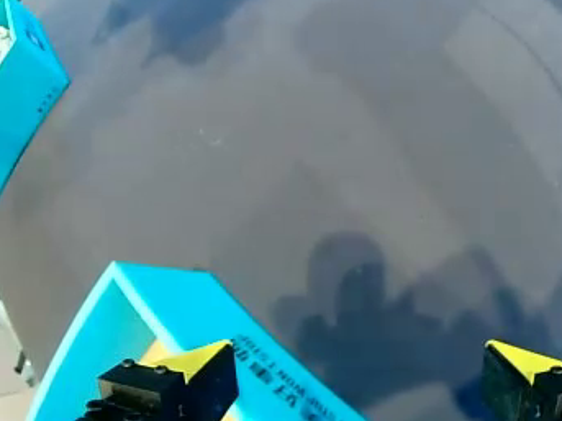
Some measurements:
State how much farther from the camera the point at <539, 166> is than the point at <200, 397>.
0.193 m.
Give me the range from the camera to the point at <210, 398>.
0.095 m.
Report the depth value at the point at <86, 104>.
0.446 m.
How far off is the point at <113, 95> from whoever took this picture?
0.432 m.
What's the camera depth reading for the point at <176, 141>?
0.385 m.
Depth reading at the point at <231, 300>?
0.323 m.
